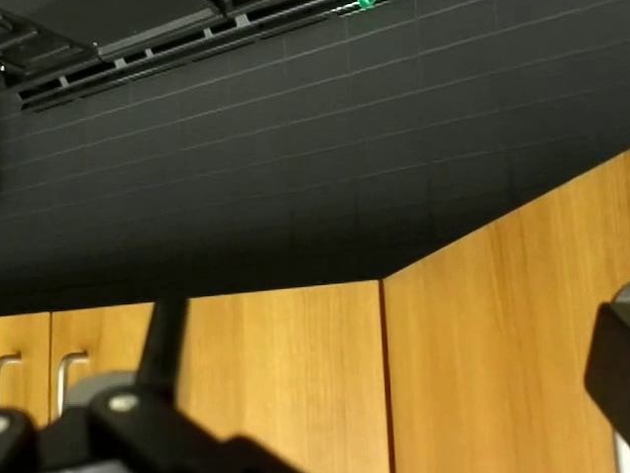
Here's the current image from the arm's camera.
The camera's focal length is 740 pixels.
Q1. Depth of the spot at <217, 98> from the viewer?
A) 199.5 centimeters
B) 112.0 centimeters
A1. B)

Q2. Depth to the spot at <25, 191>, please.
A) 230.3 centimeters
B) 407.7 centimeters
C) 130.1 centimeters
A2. C)

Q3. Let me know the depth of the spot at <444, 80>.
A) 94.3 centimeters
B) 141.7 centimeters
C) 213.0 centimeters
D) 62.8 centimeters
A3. A)

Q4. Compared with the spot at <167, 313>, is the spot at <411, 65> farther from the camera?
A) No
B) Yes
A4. B)

